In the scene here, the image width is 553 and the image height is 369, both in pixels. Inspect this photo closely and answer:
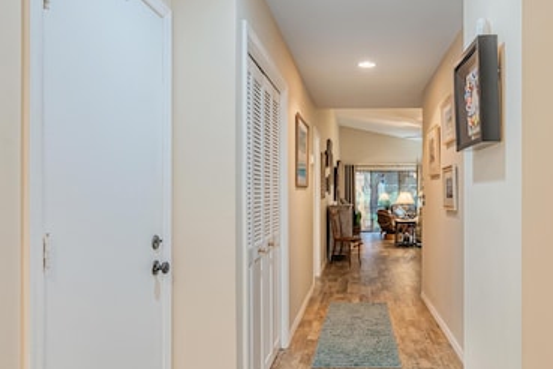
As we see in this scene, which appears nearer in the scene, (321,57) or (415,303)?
(321,57)

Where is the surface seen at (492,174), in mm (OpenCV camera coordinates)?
(842, -39, 1694)

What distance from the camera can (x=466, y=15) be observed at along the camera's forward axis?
2.08 m

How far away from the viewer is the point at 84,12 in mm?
1650

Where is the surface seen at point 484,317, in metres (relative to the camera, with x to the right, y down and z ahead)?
(0.85, 0.54, 1.77)

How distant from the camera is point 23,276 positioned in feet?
4.46

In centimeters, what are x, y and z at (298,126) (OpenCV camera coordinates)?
(24, -55, 450)

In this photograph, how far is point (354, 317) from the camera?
4518mm

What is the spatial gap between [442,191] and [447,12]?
5.34 feet

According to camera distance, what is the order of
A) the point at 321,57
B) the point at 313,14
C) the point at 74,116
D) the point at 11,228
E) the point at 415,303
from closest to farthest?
1. the point at 11,228
2. the point at 74,116
3. the point at 313,14
4. the point at 321,57
5. the point at 415,303

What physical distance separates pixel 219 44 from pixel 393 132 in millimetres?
9876

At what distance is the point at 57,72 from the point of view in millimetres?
1507

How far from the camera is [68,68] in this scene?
5.11 feet

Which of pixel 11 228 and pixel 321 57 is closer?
pixel 11 228

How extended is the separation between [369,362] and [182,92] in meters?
2.28

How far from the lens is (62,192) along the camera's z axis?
151 cm

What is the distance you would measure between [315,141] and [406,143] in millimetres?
6831

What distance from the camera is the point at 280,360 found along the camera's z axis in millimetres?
3427

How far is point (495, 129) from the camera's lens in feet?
5.10

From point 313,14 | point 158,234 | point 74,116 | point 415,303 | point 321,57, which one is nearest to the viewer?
point 74,116

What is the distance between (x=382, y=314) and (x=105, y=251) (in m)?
3.45

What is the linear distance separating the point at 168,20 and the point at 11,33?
98 centimetres
